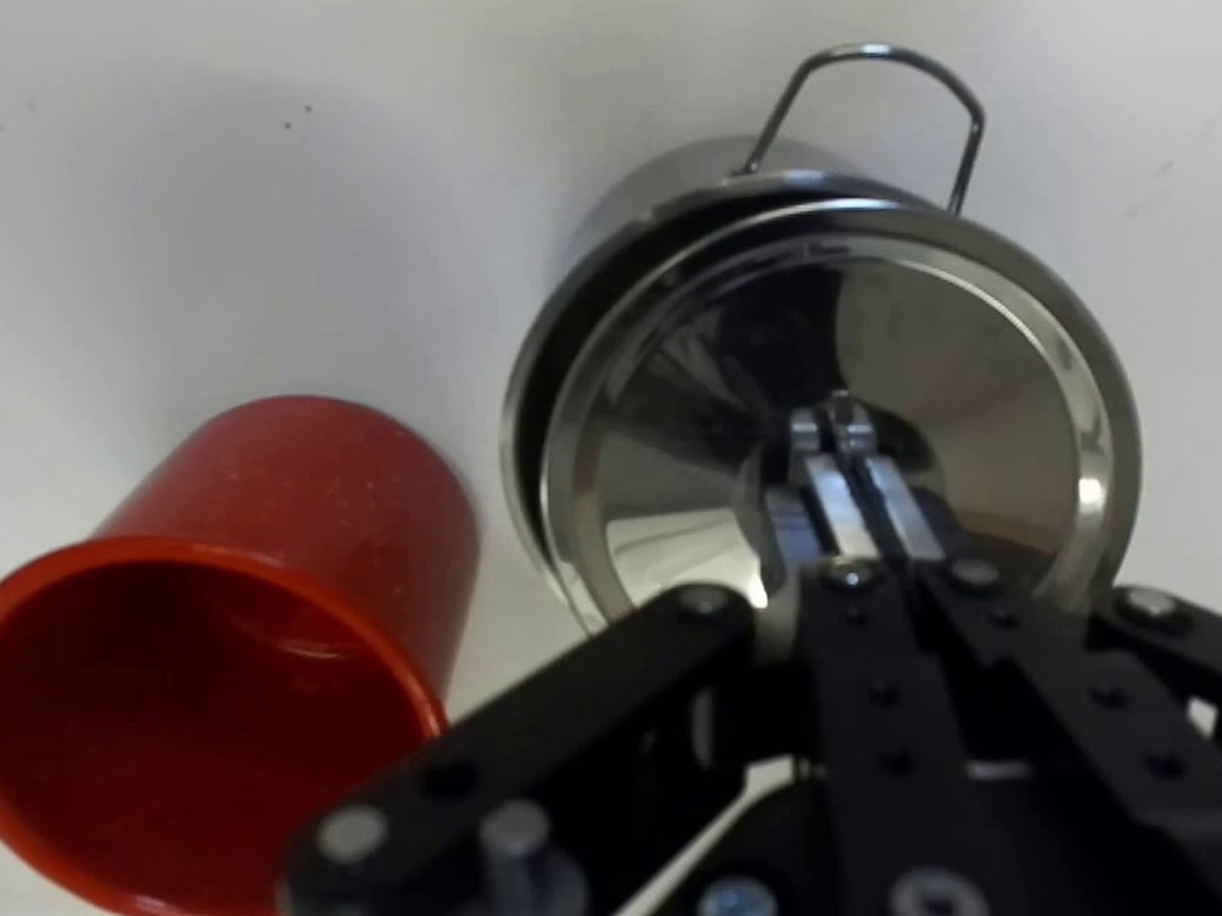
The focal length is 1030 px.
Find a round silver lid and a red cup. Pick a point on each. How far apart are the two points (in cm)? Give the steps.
Round silver lid: at (870, 300), depth ≈ 17.4 cm
Red cup: at (197, 668), depth ≈ 25.2 cm
Offset across the image ≈ 17.0 cm
Depth offset = 25.2 − 17.4 = 7.8 cm
Distance = √(offset across the image² + depth offset²) = √(17.0² + 7.8²) = 18.7 cm
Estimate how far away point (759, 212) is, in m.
0.170
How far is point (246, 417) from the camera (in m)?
0.236
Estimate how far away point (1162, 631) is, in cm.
11.6
